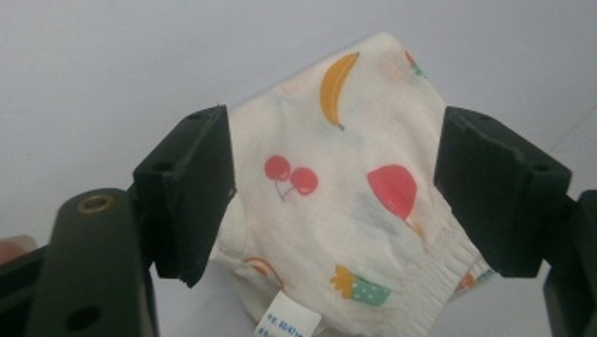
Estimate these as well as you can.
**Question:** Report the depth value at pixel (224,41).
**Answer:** About 23.6 centimeters

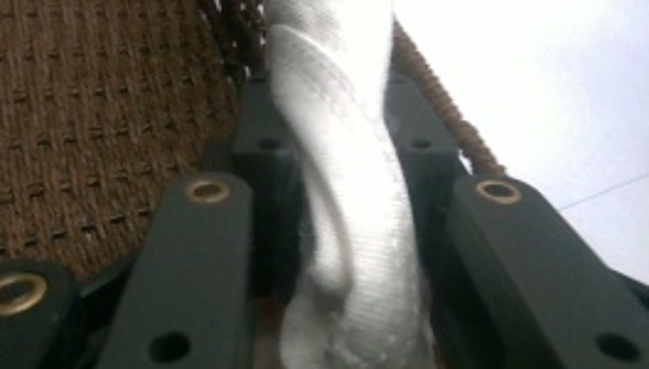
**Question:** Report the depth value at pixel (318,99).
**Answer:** About 8.9 centimeters

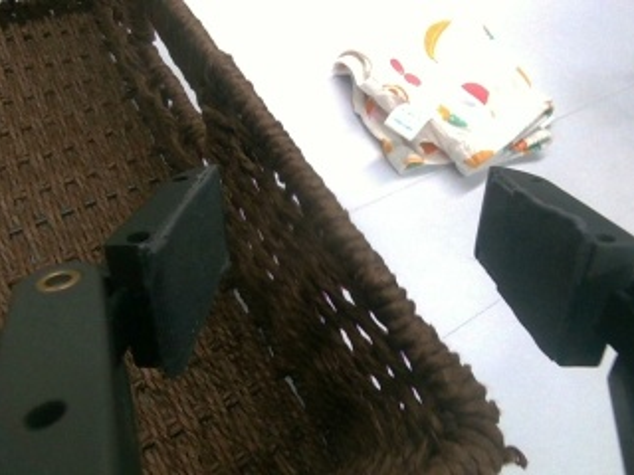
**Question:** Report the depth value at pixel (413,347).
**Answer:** About 10.4 centimeters

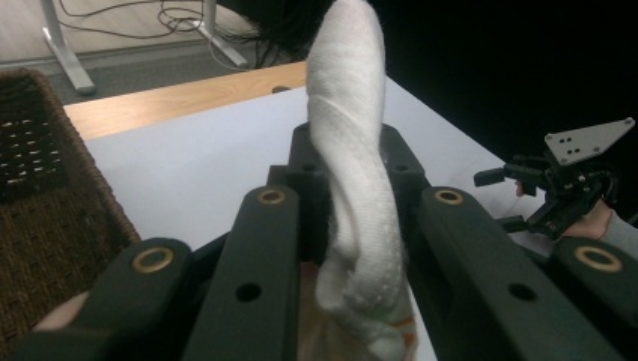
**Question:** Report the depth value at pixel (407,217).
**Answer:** About 9.2 centimeters

